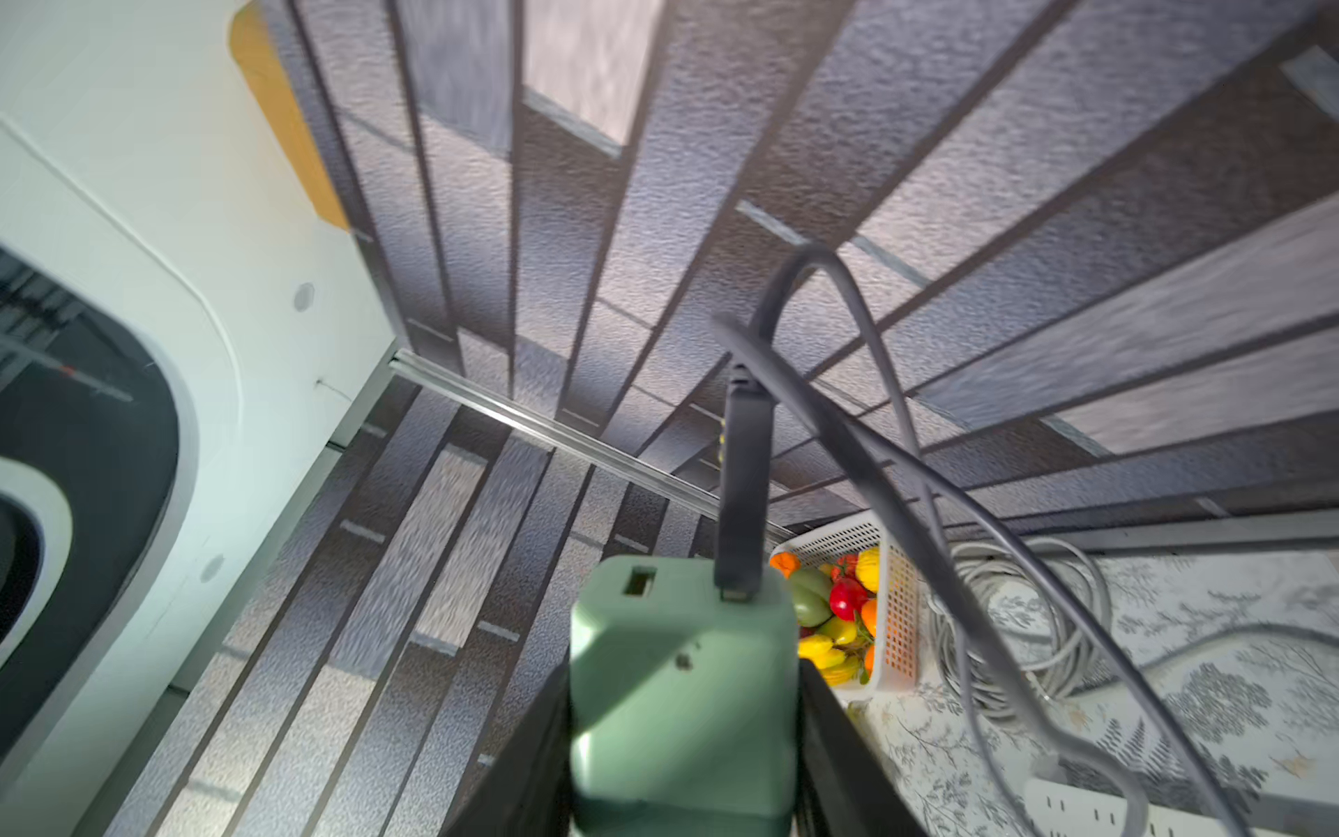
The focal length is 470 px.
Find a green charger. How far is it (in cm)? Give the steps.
Position in the image: (685, 664)
Opposite edges: (570, 696), (798, 696)
Span in pixels = 798 − 570 = 228 px
Actual span ≈ 3.9 cm
Distance from the camera = focal length × actual span ÷ span in pixels = 470 × 3.9 ÷ 228 = 8.0 cm
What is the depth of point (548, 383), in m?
0.781
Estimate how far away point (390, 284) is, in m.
0.678
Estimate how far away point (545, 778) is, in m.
0.071
